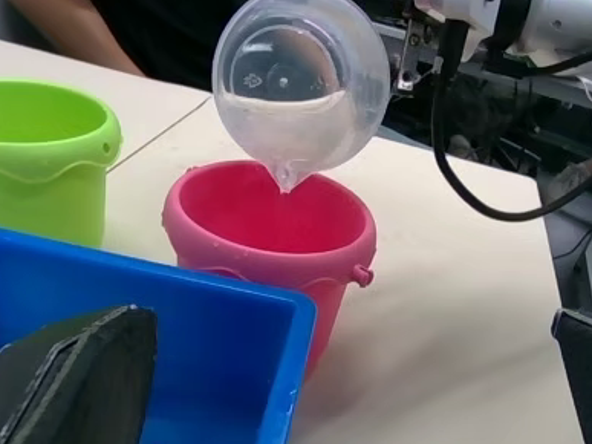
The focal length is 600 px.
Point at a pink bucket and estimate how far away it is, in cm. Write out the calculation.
Pixel: (305, 241)
Endpoints: (195, 169), (344, 294)
Apparent size = √((344 - 195)² + (294 - 169)²) = 194 px
Actual size ≈ 10.8 cm
Distance from the camera = focal length × actual size / apparent size = 600 × 10.8 / 194 = 33.4 cm
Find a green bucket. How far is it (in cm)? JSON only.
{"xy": [20, 152], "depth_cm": 31.5}
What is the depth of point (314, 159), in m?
0.325
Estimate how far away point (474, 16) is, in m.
0.300
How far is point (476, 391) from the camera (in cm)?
36.8
